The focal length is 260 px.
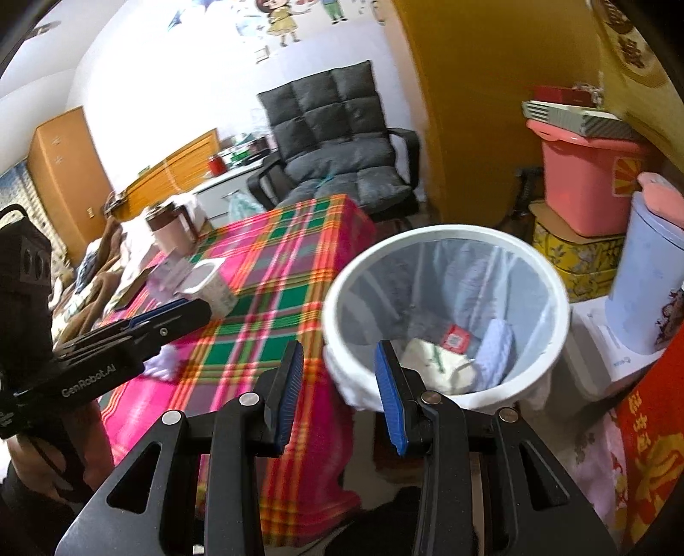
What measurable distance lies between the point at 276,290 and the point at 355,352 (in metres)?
0.134

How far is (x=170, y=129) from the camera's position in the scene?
50.17 inches

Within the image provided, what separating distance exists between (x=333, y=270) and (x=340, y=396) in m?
0.155

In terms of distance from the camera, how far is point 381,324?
0.343 m

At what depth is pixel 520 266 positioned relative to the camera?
24.5 centimetres

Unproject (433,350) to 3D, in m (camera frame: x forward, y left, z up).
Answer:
(0.285, -0.115, -0.078)

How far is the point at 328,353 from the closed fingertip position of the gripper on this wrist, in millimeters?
98

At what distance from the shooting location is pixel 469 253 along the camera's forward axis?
30.5 centimetres

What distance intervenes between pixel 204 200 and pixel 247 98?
0.652 metres

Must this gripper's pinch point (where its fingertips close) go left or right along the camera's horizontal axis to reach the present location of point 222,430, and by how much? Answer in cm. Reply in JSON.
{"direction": "left", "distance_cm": 3.3}

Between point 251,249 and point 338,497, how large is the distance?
1.310ft

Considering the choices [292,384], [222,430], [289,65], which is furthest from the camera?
[289,65]

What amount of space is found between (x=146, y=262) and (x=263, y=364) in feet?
3.105

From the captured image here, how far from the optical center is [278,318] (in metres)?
0.282

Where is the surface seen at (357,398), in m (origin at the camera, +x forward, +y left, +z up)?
(0.186, -0.017, -0.087)

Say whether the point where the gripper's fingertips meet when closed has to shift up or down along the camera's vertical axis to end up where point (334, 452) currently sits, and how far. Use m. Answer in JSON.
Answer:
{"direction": "down", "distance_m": 0.103}

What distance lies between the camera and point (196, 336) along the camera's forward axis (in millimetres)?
298

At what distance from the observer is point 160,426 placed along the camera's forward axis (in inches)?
2.33

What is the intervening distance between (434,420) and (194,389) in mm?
248

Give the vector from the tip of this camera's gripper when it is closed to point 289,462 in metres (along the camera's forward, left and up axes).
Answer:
(0.023, 0.033, -0.089)

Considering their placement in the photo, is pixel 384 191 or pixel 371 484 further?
pixel 384 191

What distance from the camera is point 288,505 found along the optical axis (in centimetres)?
12.6

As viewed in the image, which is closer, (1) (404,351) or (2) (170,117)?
(1) (404,351)

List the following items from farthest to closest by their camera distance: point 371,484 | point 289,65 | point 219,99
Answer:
point 219,99 > point 289,65 > point 371,484

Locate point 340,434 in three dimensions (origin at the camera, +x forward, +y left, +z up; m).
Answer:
(0.206, -0.005, -0.133)

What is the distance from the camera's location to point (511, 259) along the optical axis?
0.841ft

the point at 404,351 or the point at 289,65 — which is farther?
the point at 289,65
